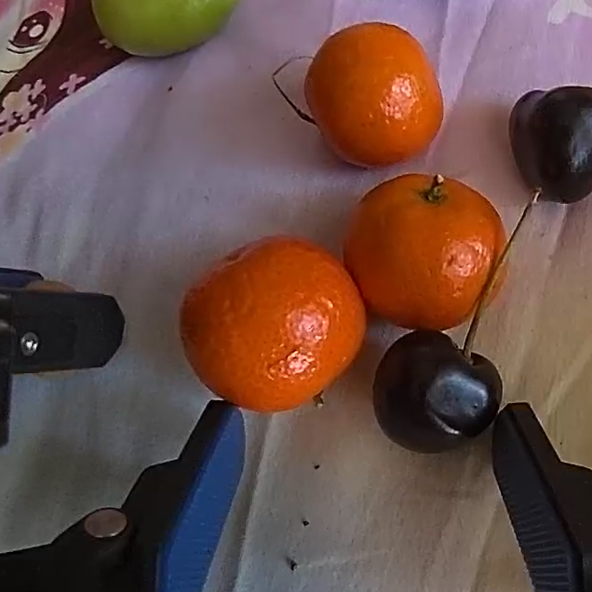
If the gripper fingers can only open to 1.2cm, is the dark cherry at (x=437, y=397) too wide to fit between them?
(A) No
(B) Yes
B

Should the dark cherry be slid right or left to be centred horizontally, assuming the camera doesn't move?
(A) left
(B) right
A

